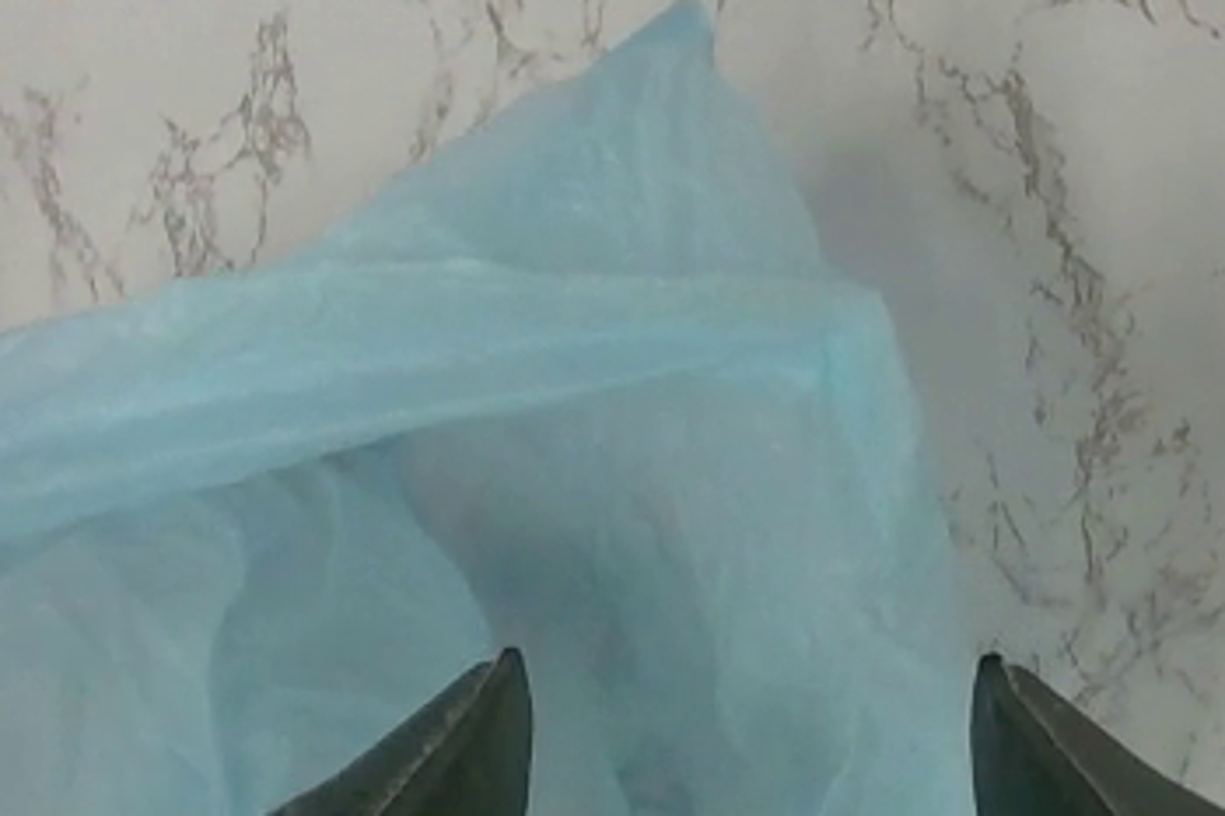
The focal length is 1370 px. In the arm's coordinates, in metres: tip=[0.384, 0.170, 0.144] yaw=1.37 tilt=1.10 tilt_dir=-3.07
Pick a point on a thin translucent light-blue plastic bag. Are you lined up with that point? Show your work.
Thin translucent light-blue plastic bag: at (113, 572)
Where the gripper would land if lowered straight down: (1075, 707)
Offset right in the picture: about -0.165 m
Offset up in the picture: about 0.028 m
Picture right, in the arm's axes = (cos(yaw), sin(yaw)) = (cos(1.37), sin(1.37)) = (0.199, 0.980)
Picture up, in the arm's axes = (-sin(yaw), cos(yaw)) = (-0.980, 0.199)
Move = offset right * picture right + offset up * picture up = -0.165 * (0.199, 0.980) + 0.028 * (-0.980, 0.199) = (-0.060, -0.156) m
Goal = tip + move = (0.384, 0.170) + (-0.060, -0.156) = (0.324, 0.014) m
Distance to move = sqrt((-0.060)^2 + (-0.156)^2) = 0.167 m
Lined up (within 0.02 m)? 0.167 >= 0.02, so no
